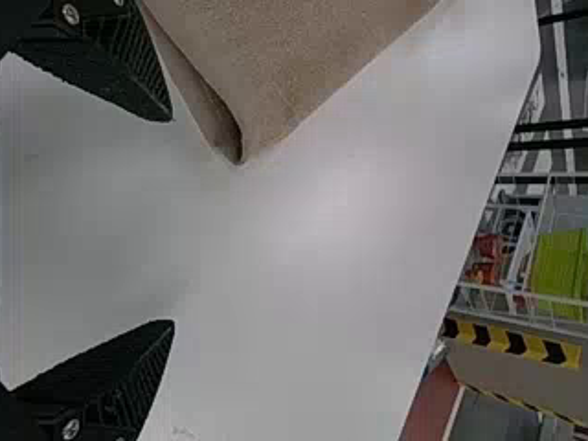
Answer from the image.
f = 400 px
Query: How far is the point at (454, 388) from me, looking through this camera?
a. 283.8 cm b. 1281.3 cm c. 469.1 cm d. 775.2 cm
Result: a
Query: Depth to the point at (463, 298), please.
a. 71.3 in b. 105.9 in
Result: a
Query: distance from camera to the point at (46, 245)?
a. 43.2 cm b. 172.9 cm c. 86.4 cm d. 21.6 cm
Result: d
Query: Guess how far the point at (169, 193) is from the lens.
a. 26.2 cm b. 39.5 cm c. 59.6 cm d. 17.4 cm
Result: a
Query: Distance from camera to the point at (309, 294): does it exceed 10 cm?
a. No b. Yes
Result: b
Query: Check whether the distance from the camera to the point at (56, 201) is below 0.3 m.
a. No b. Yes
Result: b
